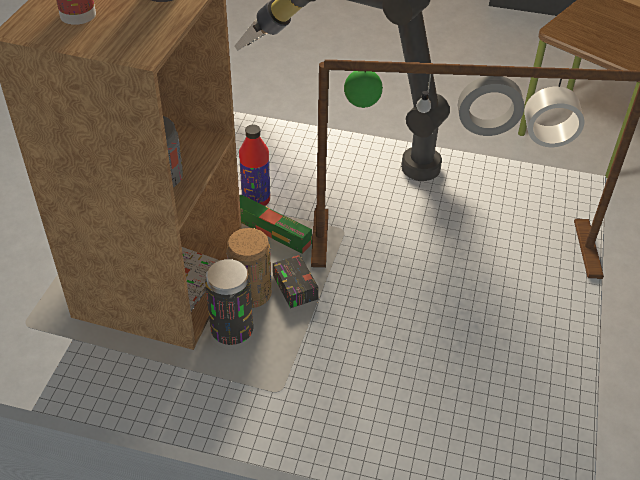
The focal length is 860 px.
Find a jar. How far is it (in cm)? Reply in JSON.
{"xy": [254, 260], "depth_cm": 152.0}
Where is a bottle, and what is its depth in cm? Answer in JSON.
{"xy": [254, 166], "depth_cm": 172.0}
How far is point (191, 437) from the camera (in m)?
1.416
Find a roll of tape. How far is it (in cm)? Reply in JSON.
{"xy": [490, 87], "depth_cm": 143.1}
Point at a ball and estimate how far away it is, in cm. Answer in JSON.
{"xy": [363, 88], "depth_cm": 143.9}
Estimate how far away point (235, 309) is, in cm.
147.5
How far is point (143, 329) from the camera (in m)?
1.542
